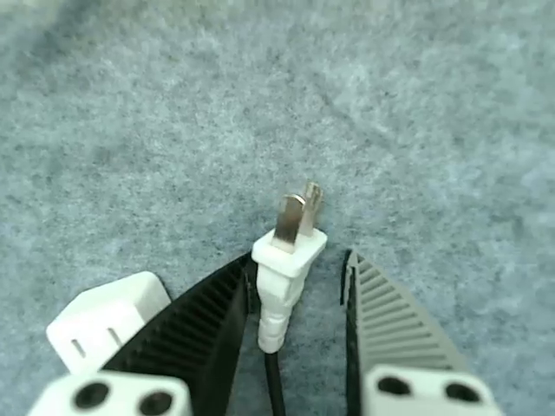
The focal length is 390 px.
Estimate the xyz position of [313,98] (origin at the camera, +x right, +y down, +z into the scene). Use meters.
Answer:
(0.010, -0.030, 0.107)

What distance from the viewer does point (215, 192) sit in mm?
115

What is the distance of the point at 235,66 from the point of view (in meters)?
0.10

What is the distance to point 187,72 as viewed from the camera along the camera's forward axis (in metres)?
0.11

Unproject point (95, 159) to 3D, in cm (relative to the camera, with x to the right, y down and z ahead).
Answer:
(-5.2, -1.4, 11.3)

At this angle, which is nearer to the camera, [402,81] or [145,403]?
[145,403]

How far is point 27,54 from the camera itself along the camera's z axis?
105mm

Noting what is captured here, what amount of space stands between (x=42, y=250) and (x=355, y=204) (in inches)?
3.83

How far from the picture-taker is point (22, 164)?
0.11 metres

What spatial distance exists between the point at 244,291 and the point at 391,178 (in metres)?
0.05

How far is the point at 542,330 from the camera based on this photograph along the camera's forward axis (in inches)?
5.06

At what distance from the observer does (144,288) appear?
11.4 cm

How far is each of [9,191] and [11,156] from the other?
0.036 ft

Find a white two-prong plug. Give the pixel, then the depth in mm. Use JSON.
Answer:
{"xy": [286, 264], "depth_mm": 105}

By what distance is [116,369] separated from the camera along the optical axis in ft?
0.26

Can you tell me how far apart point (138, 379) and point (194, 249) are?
5.1cm

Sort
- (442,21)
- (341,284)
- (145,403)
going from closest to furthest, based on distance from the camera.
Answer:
(145,403) < (442,21) < (341,284)

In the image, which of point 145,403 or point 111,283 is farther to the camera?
point 111,283
